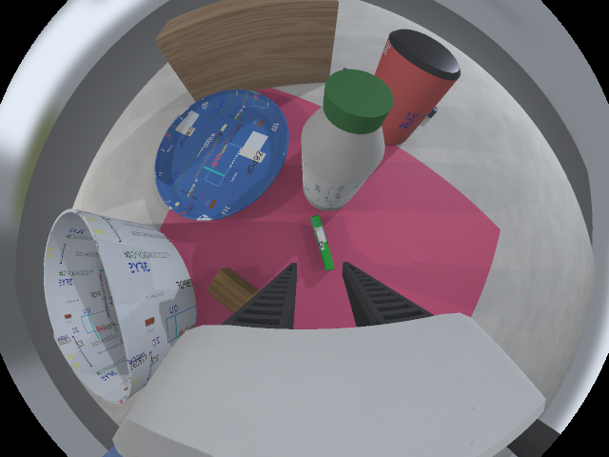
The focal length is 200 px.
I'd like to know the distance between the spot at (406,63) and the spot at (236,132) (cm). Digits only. 18.8
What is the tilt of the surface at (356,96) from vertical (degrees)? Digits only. 90
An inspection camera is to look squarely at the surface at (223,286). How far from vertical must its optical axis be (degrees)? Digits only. 0
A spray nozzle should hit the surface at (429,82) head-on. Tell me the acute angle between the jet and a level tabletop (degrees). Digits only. 0
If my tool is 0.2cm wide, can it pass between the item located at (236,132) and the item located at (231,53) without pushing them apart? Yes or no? yes
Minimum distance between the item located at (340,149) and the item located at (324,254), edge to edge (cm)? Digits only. 0.7
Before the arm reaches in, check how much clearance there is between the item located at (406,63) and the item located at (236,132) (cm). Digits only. 8.5
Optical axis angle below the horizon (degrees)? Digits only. 84
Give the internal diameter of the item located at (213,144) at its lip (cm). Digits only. 16.3
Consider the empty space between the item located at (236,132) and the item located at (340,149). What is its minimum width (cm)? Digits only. 2.3
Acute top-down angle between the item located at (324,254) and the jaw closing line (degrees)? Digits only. 75
